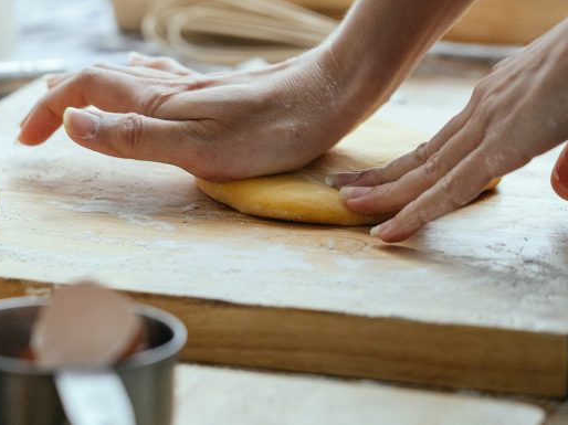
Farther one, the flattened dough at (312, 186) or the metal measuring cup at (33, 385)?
flattened dough
